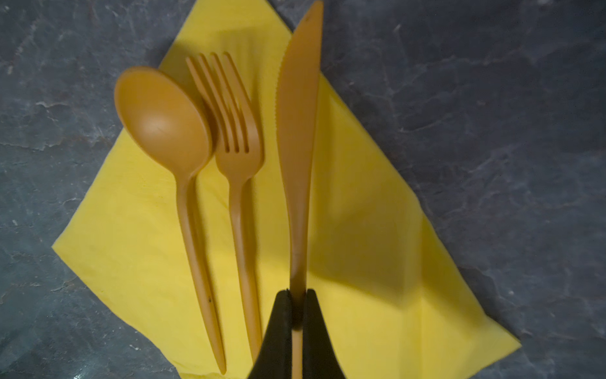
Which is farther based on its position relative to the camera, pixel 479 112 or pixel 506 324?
pixel 506 324

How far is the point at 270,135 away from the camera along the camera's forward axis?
0.094 meters

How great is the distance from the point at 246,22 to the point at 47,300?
10.22 inches

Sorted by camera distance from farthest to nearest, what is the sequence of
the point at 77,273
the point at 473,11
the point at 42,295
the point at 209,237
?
the point at 42,295 → the point at 77,273 → the point at 209,237 → the point at 473,11

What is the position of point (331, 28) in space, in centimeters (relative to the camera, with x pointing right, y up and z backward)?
(1.0, 5.6, -7.9)

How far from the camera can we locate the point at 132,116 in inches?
3.49

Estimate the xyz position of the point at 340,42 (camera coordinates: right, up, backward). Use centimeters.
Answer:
(1.4, 5.1, -7.9)

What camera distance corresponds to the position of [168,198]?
0.116 metres

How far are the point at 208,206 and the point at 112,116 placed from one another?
6.6 centimetres

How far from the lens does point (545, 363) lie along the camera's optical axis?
0.105m

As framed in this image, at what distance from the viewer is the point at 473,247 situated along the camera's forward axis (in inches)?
3.71

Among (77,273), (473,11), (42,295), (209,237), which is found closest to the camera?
(473,11)

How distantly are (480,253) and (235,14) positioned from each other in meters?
0.135

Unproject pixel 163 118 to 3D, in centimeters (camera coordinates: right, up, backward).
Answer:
(-5.8, 2.8, -8.8)

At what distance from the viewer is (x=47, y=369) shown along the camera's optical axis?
8.61 inches

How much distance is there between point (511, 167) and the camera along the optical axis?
8.2cm

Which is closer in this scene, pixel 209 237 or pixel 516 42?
pixel 516 42

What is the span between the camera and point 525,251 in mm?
91

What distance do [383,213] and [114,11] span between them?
14.4 centimetres

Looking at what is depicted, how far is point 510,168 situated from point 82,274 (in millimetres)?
250

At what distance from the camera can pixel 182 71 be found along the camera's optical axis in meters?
0.092
